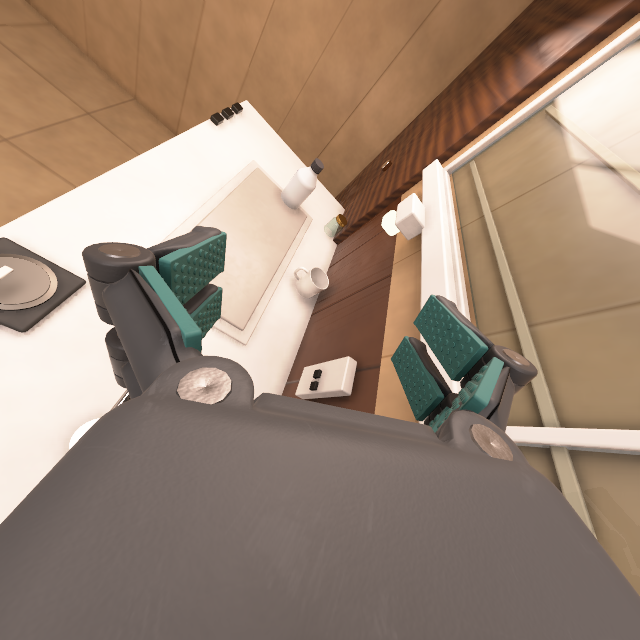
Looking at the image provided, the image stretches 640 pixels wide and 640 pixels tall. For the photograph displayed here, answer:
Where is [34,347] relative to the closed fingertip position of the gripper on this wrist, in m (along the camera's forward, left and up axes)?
(0.280, 0.519, -0.058)

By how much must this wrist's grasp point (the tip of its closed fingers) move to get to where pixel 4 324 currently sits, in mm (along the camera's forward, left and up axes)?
(259, 544, -16)

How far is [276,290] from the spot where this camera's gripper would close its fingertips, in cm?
69.7

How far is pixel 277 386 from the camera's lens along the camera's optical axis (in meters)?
0.693

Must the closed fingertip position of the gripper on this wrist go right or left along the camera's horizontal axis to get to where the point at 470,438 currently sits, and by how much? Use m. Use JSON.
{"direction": "right", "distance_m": 0.029}

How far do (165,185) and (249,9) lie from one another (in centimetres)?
133.9

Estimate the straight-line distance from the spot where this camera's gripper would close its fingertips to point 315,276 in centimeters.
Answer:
77.1

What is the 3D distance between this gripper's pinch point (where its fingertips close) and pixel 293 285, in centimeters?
74.9

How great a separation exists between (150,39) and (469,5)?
1762 millimetres

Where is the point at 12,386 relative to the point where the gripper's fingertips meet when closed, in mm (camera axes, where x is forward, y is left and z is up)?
(252, 521, -120)

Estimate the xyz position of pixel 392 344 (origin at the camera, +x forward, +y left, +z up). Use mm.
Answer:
(467, -151, -51)

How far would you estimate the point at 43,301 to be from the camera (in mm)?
419

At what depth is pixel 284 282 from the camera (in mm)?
836

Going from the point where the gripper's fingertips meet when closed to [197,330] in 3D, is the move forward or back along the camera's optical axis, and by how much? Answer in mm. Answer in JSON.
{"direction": "back", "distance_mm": 80}

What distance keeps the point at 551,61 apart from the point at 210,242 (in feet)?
3.255

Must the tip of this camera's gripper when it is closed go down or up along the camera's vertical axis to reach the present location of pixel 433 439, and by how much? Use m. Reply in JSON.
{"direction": "down", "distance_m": 0.032}

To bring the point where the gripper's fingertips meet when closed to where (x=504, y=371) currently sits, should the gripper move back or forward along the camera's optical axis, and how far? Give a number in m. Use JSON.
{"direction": "back", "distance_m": 0.053}

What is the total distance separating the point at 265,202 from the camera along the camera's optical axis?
86.8cm

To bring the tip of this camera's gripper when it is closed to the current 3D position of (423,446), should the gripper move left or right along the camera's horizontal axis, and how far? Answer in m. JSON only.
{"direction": "right", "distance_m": 0.017}

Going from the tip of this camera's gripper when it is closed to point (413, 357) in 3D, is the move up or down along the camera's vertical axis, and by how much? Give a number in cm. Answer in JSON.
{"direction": "down", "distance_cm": 2.9}
